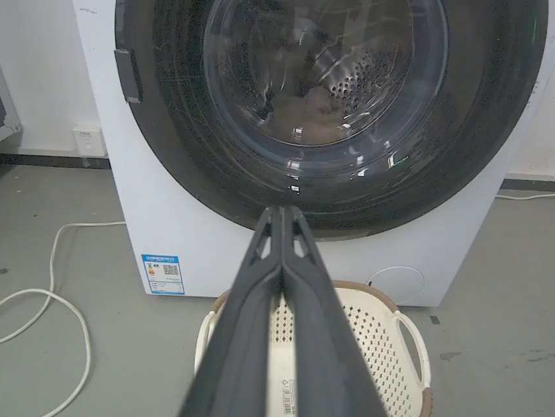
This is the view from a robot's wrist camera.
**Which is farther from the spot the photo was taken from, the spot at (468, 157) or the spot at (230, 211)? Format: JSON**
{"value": "spot at (230, 211)"}

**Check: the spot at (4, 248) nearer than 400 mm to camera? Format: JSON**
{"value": false}

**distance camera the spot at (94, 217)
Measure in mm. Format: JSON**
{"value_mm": 925}

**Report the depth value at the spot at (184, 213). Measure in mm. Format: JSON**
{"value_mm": 541}

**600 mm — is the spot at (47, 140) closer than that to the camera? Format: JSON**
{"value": false}

